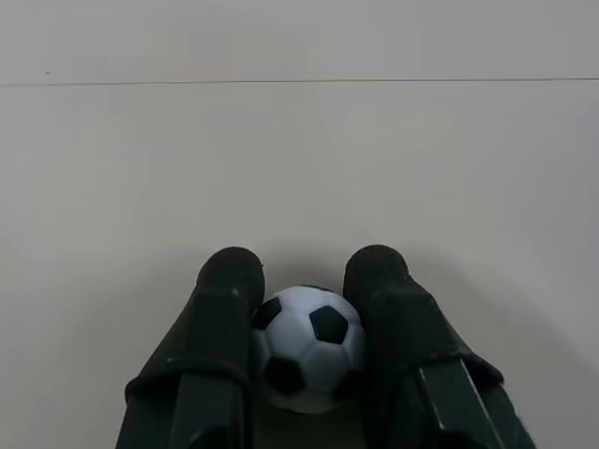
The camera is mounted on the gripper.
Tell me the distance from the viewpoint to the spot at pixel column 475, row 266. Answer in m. 0.106
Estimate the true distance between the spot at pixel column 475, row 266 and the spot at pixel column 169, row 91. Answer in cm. 10.1
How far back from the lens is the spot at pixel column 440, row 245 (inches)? 4.3
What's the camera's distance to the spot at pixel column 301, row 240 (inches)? 4.3
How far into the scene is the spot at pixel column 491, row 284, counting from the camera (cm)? 10.3
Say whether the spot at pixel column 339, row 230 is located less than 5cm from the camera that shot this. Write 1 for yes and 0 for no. 0
